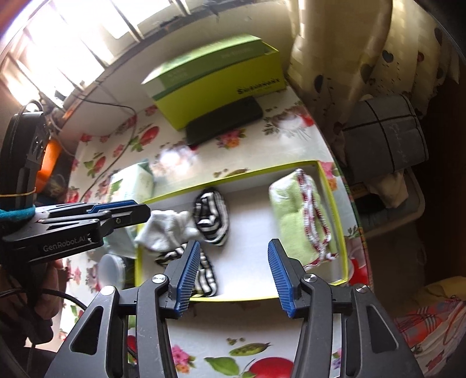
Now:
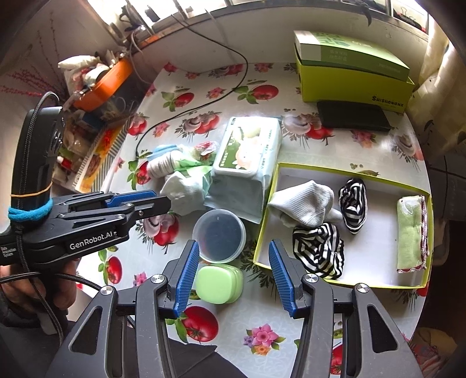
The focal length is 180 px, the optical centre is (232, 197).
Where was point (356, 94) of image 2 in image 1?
[218, 98]
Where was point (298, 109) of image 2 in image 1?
[172, 141]
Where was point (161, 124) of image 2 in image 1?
[87, 192]
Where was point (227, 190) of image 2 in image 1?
[115, 238]
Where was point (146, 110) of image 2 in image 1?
[76, 183]
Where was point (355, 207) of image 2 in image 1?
[208, 218]
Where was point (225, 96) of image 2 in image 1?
[123, 151]
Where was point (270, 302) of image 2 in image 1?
[170, 324]
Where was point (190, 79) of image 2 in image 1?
[103, 143]
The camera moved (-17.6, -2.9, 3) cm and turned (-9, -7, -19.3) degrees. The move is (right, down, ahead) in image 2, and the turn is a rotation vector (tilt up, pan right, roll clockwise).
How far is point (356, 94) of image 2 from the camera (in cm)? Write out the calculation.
Match in image 1: (218, 98)
Lens distortion: too large to triangulate
Estimated depth ≈ 26.8 cm
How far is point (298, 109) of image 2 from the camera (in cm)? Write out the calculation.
Match in image 1: (172, 141)
Lens distortion: too large to triangulate
Estimated depth ≈ 33.2 cm
